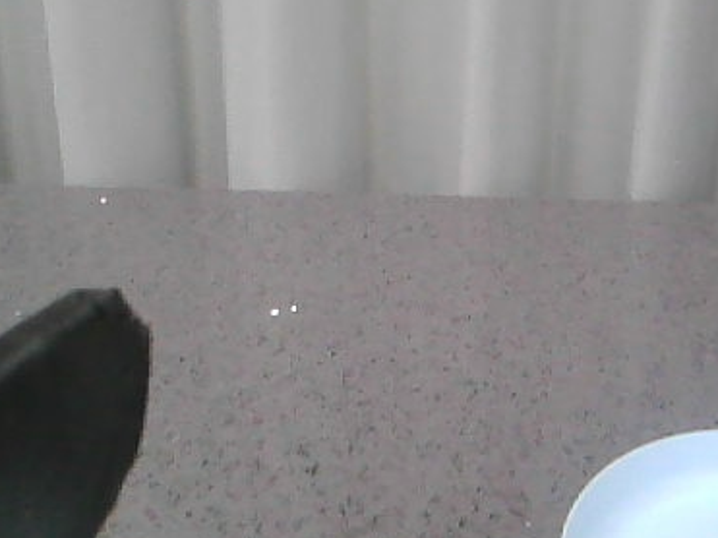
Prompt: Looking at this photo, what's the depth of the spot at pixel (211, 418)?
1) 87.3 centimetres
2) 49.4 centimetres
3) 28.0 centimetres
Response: 2) 49.4 centimetres

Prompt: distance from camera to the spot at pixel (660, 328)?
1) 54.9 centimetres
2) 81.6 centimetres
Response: 1) 54.9 centimetres

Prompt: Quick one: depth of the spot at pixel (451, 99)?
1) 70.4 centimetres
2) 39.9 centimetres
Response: 1) 70.4 centimetres

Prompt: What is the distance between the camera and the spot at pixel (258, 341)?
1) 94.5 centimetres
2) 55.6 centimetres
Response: 2) 55.6 centimetres

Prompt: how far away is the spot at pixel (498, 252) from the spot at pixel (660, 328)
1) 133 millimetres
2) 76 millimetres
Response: 1) 133 millimetres

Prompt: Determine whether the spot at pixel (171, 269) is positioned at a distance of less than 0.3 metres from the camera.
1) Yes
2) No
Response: 2) No

